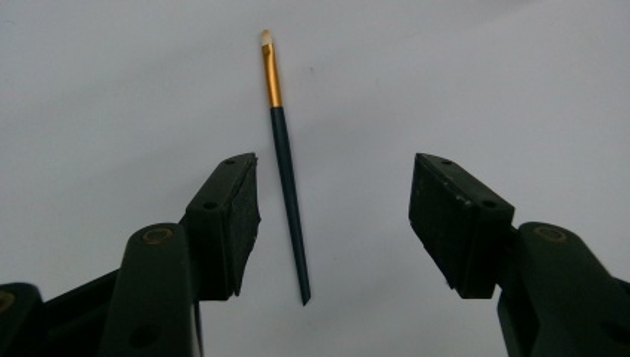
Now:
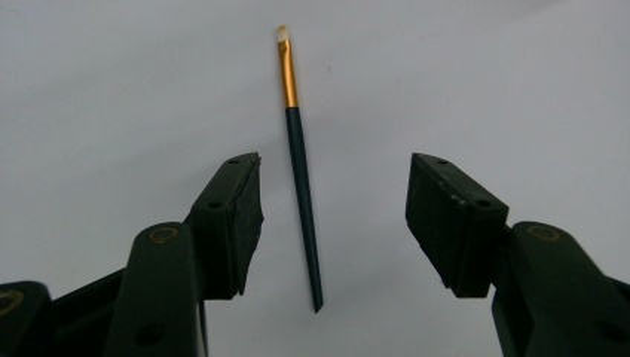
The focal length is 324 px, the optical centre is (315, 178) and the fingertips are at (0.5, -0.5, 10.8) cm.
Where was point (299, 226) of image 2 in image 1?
[286, 225]
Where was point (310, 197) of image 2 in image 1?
[297, 198]
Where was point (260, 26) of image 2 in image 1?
[247, 32]
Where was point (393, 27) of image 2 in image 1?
[372, 29]
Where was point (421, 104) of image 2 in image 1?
[405, 104]
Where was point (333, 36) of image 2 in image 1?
[314, 39]
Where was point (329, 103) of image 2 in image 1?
[314, 104]
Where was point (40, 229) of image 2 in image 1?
[37, 232]
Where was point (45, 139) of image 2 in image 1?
[44, 145]
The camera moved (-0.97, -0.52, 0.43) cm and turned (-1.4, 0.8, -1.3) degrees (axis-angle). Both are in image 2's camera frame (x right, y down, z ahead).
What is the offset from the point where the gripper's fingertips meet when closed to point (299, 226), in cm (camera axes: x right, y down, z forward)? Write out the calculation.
Match in image 1: (286, 225)
Lens distortion: small
With the camera's turn undone = (286, 225) rotated by (1.4, -0.8, 1.3) degrees = (281, 216)
Parallax in x = 281 − 299 = -18 px
Pixels from centre = 281 − 315 = -34 px
Depth = (focal length × move right − pixels from centre × move ahead) / parallax = (324 × (-0.97) − (-34) × 0.43) / (-18) = (-314.28 − (-14.62)) / (-18) = -299.66 / (-18) = 16.6 cm
Right of the camera = (x − centre x) × depth / focal length = (299 − 315) × 16.6 / 324 = -0.8 cm
Down from the camera = (y − centre y) × depth / focal length = (226 − 178) × 16.6 / 324 = 2.5 cm
Offset = (right, down, depth) − fingertips = (-0.8, 2.5, 16.6) − (0.5, -0.5, 10.8) = (-1.3, 3.0, 5.8) cm
Between the fingers? no
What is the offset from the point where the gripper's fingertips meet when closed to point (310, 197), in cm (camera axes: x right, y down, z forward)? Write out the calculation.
Match in image 1: (297, 198)
Lens distortion: small
With the camera's turn undone = (297, 198) rotated by (1.4, -0.8, 1.3) degrees = (292, 190)
Parallax in x = 292 − 310 = -18 px
Pixels from centre = 292 − 315 = -23 px
Depth = (focal length × move right − pixels from centre × move ahead) / parallax = (324 × (-0.97) − (-23) × 0.43) / (-18) = (-314.28 − (-9.89)) / (-18) = -304.39 / (-18) = 16.9 cm
Right of the camera = (x − centre x) × depth / focal length = (310 − 315) × 16.9 / 324 = -0.3 cm
Down from the camera = (y − centre y) × depth / focal length = (197 − 178) × 16.9 / 324 = 1.0 cm
Offset = (right, down, depth) − fingertips = (-0.3, 1.0, 16.9) − (0.5, -0.5, 10.8) = (-0.8, 1.5, 6.1) cm
Between the fingers? no
